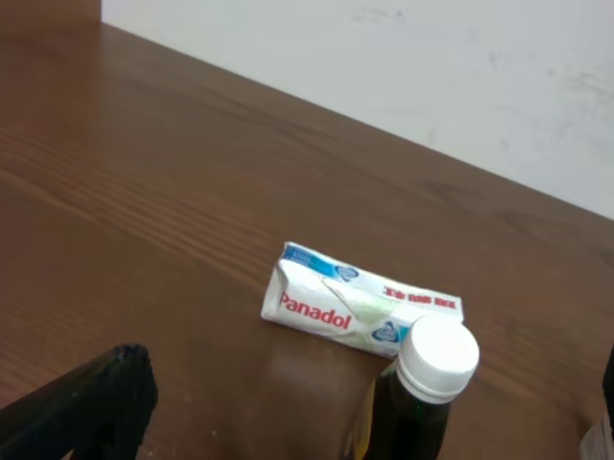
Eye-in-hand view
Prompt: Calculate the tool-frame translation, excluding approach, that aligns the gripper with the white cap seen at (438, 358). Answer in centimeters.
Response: 2.8 cm to the right, then 6.4 cm down

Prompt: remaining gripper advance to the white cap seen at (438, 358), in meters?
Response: 0.066 m

